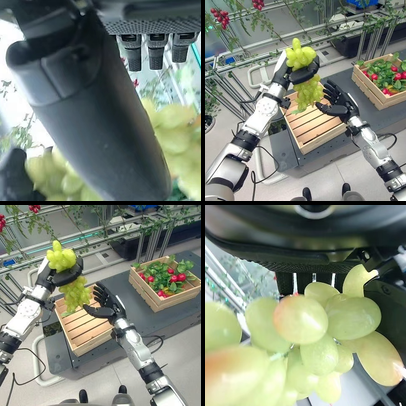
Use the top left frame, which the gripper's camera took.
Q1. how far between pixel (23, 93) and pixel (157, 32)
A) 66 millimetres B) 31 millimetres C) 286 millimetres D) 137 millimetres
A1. A

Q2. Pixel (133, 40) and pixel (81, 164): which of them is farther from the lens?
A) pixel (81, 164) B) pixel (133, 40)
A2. B

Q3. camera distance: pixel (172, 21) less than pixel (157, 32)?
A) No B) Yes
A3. B

